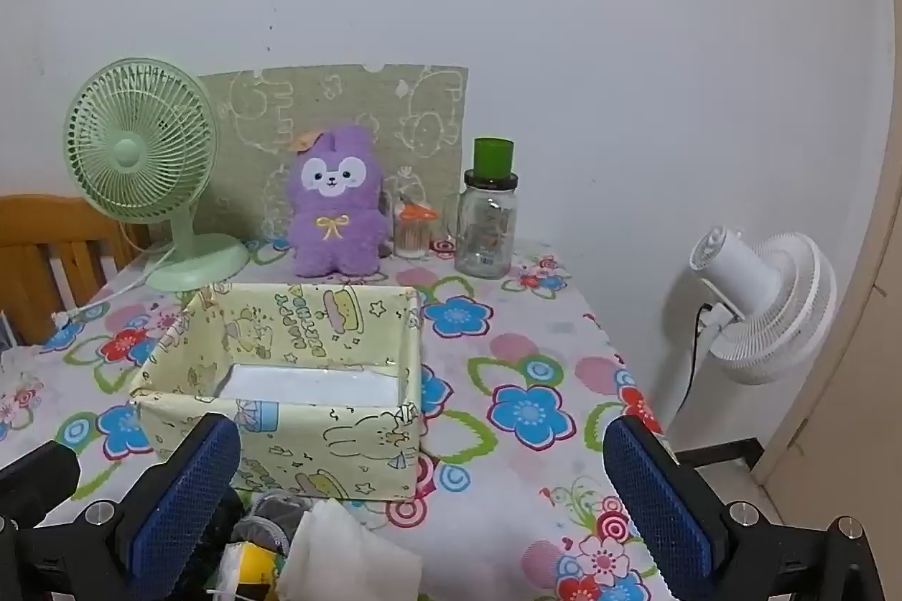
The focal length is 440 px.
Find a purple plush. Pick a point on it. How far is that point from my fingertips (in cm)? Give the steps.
Where the fingertips would meet: at (423, 414), depth ~ 12.9 cm
Purple plush: at (337, 226), depth ~ 57.9 cm
Ahead = object depth - fingertip depth = 57.9 - 12.9 = 45.0 cm
Right of the fingertips ~ -11.1 cm
Down from the fingertips ~ -12.4 cm
Straight-line distance = sqrt(ahead**2 + right**2 + down**2) = sqrt(45.0**2 + (-11.1)**2 + (-12.4)**2) = 48.0 cm
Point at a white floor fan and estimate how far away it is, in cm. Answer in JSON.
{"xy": [773, 317], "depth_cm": 54.7}
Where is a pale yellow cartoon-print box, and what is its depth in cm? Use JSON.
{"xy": [350, 453], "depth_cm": 26.0}
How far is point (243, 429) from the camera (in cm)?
24.7
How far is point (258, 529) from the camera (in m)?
0.225
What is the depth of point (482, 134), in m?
0.652
